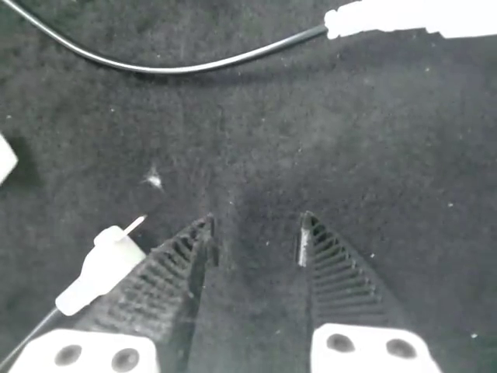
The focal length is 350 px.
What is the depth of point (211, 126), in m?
0.13
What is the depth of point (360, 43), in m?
0.12
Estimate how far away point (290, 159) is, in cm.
12.8
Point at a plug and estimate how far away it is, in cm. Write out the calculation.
Pixel: (100, 268)
Edge pixels: (56, 307), (129, 238)
Span in the image = √((129 - 56)² + (307 - 238)²) = 100 px
Actual span ≈ 4.0 cm
Distance = focal length × actual span / span in the image = 350 × 4.0 / 100 = 14.0 cm
